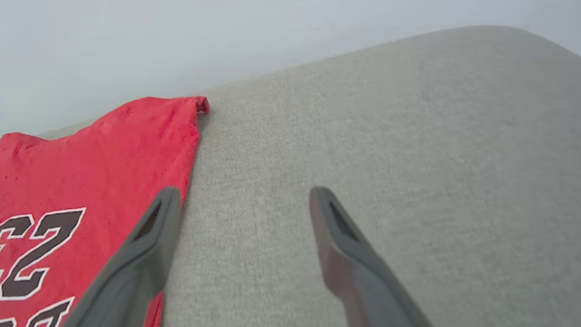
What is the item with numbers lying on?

A grey fabric surface

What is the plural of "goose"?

The plural of "goose" is "geese".

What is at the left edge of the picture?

A red jersey

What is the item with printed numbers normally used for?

It is normally worn on the upper body, often for sports.

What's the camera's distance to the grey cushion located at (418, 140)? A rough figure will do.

27 cm

